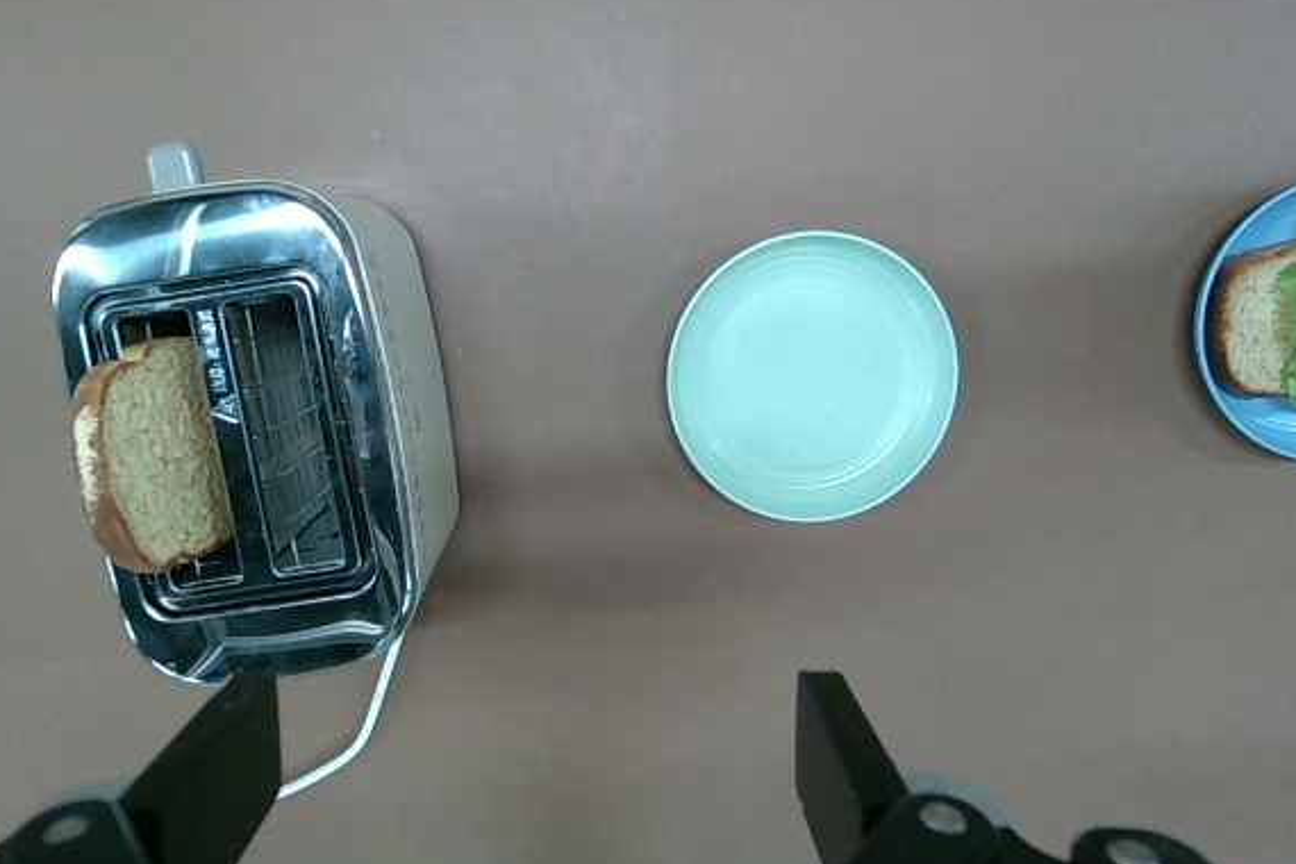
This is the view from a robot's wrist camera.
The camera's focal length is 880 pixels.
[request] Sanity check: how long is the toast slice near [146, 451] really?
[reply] 10 centimeters
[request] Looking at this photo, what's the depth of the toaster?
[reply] 42 centimeters
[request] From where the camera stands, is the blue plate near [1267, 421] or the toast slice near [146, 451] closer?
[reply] the toast slice
